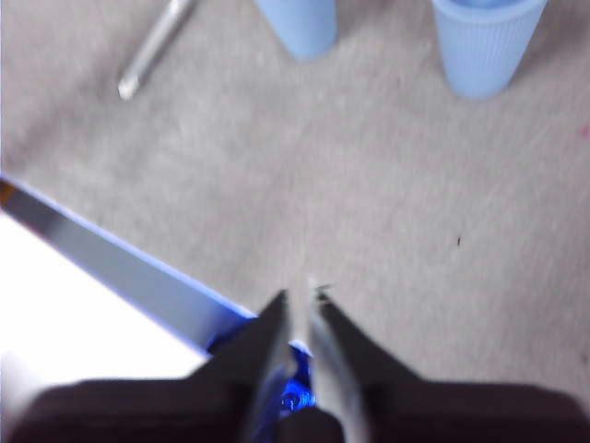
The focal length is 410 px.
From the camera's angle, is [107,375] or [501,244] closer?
[501,244]

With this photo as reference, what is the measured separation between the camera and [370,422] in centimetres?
6.3

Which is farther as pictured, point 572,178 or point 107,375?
point 107,375

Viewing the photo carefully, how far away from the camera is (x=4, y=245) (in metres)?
0.468

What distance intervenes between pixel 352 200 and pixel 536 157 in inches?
5.81

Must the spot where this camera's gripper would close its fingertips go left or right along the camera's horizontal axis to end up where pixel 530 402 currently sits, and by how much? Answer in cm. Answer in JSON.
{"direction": "right", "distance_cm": 3.1}

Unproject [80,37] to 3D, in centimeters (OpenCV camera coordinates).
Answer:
(-28.9, -23.9, 54.5)

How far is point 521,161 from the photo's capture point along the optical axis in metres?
0.332

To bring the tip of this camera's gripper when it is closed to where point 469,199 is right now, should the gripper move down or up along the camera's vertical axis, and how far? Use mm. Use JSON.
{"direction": "up", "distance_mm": 42}

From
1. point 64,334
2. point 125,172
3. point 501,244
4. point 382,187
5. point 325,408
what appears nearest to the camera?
point 325,408

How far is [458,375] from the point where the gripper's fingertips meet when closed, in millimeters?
213

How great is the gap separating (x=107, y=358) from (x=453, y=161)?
1.166 feet

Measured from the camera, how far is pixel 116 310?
0.403m

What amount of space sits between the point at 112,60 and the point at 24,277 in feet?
0.894

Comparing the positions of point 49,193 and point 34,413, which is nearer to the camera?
point 34,413

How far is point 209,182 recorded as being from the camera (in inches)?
16.20

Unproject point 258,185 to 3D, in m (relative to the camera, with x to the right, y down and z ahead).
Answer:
(-0.042, -0.033, 0.394)

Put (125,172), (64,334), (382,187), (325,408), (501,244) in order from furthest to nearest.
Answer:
(125,172), (64,334), (382,187), (501,244), (325,408)

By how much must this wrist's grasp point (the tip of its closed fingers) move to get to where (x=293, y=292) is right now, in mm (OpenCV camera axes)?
(-7, 35, 215)

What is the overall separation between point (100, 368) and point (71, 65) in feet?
1.239

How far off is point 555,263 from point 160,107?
40.7cm

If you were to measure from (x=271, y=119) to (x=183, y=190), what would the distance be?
0.113 m

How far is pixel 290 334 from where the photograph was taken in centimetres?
11.0

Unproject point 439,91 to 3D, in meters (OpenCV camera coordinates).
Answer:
(0.122, -0.115, 0.373)

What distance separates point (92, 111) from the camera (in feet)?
1.608

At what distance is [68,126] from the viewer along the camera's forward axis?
493 millimetres

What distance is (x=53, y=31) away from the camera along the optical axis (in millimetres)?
566
